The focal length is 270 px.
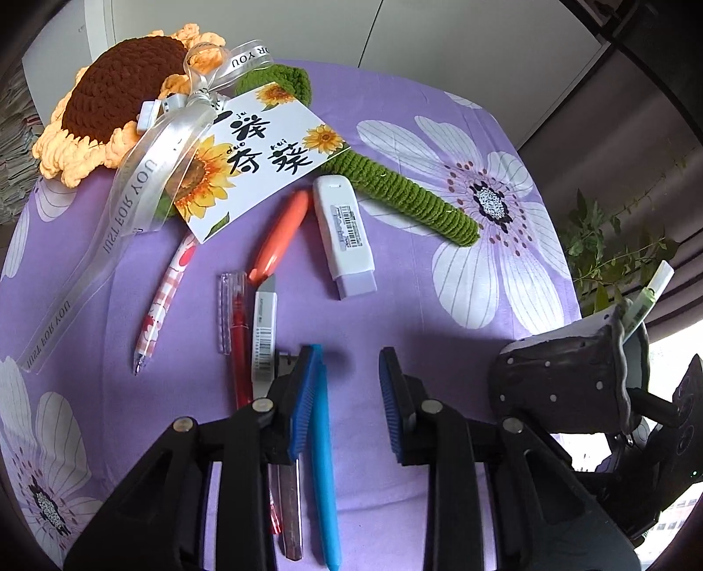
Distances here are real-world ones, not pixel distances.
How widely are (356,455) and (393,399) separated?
0.064 m

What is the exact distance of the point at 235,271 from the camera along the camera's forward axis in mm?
139

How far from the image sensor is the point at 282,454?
0.057 m

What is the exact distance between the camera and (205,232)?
12.1 cm

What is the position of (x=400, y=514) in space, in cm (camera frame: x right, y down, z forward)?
(2.7, 13.0, 11.2)

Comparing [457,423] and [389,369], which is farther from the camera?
[389,369]

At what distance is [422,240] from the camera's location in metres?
0.180

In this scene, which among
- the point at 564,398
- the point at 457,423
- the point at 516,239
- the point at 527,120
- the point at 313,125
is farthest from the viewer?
the point at 527,120

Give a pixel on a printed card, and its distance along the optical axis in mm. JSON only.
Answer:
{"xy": [255, 158], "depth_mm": 137}

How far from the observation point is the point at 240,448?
0.053 metres

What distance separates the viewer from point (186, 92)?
0.117m

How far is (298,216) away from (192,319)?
0.083m

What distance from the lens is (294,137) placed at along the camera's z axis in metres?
0.146

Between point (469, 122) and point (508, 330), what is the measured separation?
25.9 centimetres

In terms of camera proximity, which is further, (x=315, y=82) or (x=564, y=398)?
(x=315, y=82)

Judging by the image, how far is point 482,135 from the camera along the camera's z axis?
26.7 centimetres

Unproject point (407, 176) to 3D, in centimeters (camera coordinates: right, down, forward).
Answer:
(4.4, -8.8, 19.9)

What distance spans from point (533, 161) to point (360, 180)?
784 millimetres
